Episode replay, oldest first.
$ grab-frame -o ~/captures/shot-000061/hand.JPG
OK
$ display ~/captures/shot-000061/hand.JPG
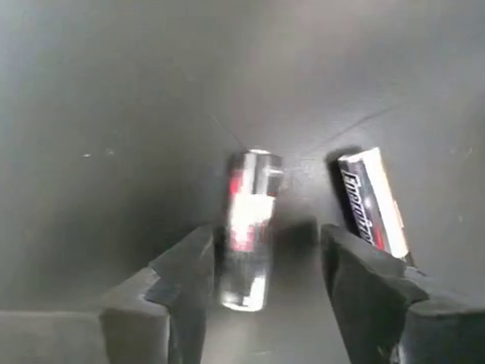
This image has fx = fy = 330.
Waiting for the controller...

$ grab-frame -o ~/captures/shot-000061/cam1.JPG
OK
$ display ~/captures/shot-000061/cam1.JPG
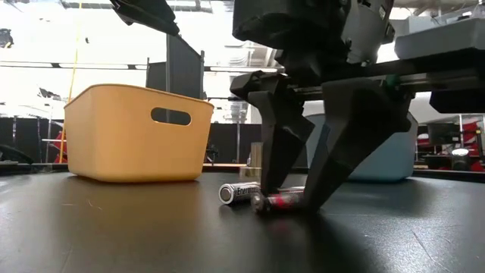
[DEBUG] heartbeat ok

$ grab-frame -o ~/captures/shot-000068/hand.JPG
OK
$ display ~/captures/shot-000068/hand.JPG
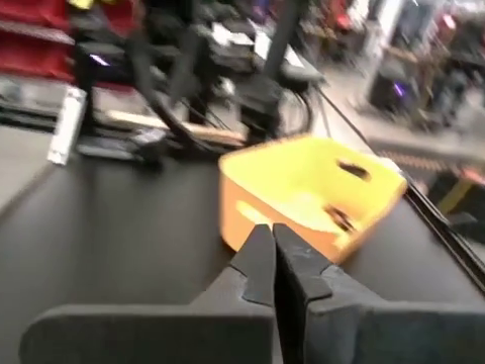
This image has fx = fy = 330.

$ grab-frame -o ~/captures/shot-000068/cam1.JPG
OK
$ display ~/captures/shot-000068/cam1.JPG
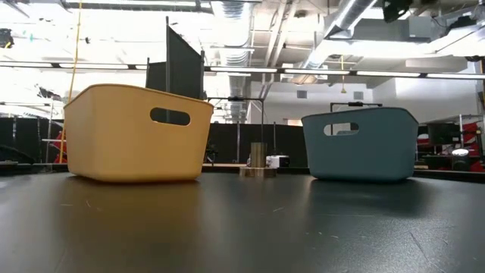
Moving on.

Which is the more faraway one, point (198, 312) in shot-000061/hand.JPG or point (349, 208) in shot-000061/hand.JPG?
Point (349, 208) in shot-000061/hand.JPG
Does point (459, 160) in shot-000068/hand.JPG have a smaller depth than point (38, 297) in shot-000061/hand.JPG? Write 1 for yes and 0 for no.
0
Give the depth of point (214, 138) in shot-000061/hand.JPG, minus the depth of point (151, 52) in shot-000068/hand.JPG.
-20.0 cm
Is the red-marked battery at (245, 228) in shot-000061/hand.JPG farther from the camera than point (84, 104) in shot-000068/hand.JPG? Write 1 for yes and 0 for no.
0
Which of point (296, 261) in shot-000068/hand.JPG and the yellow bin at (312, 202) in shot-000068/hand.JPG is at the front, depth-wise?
Point (296, 261) in shot-000068/hand.JPG
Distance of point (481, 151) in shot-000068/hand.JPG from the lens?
Around 365.7 cm
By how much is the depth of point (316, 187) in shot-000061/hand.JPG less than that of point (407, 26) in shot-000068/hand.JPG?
403.8 cm
